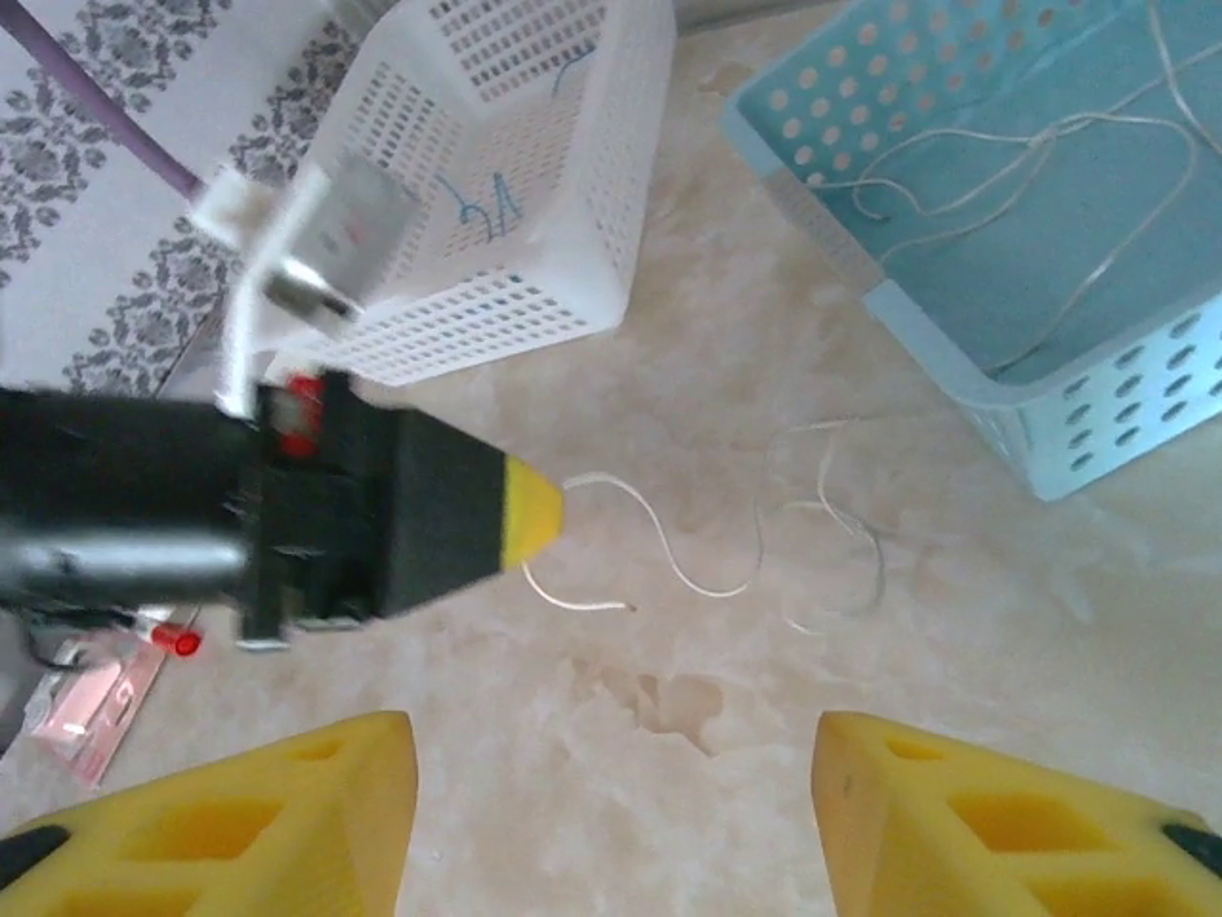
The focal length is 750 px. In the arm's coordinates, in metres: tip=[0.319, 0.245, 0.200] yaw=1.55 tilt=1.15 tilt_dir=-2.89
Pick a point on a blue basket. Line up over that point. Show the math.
Blue basket: at (1127, 373)
Spot straight below the gripper: (940, 895)
Offset right in the picture ~ 0.093 m
Offset up in the picture ~ 0.114 m
Picture right, in the arm's axes = (cos(yaw), sin(yaw)) = (cos(1.55), sin(1.55)) = (0.021, 1.000)
Picture up, in the arm's axes = (-sin(yaw), cos(yaw)) = (-1.000, 0.021)
Move = offset right * picture right + offset up * picture up = 0.093 * (0.021, 1.000) + 0.114 * (-1.000, 0.021) = (-0.112, 0.095) m
New position = tip + move = (0.319, 0.245) + (-0.112, 0.095) = (0.207, 0.340) m
Length of the move = sqrt((-0.112)**2 + 0.095**2) = 0.147 m
Lined up already (within 0.02 m)? 0.147 >= 0.02, so no
